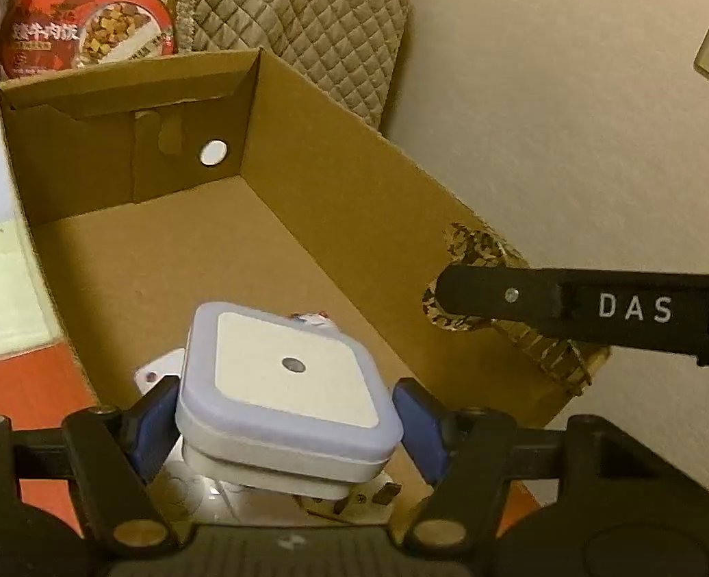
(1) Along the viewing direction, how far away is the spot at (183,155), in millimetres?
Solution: 394 mm
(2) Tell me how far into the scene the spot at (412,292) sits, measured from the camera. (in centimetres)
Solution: 33.4 cm
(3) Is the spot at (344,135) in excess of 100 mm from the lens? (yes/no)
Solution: Yes
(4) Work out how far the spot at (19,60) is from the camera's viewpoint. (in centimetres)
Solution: 43.3 cm
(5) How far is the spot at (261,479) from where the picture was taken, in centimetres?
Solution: 12.9 cm
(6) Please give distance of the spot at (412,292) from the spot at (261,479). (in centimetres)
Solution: 21.9 cm
